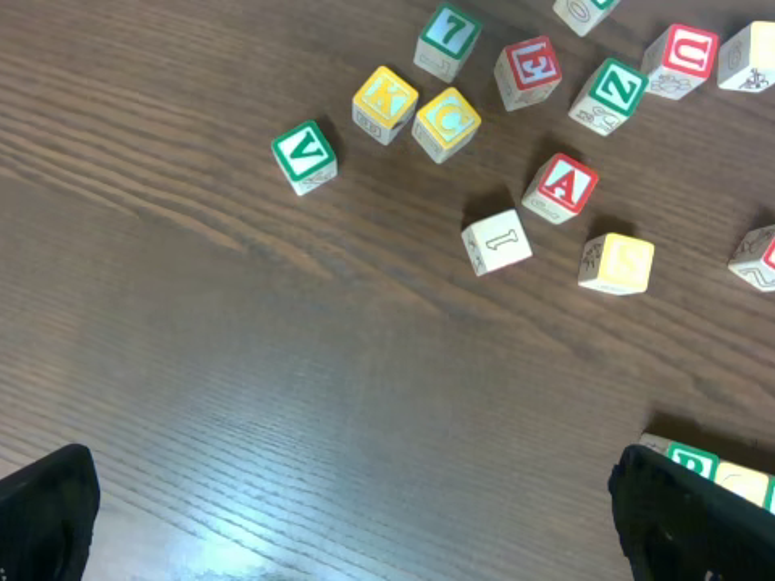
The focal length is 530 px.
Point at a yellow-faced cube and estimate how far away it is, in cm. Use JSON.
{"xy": [386, 97], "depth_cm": 32.0}
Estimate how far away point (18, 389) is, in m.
0.335
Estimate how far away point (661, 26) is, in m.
0.354
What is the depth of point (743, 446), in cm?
33.0
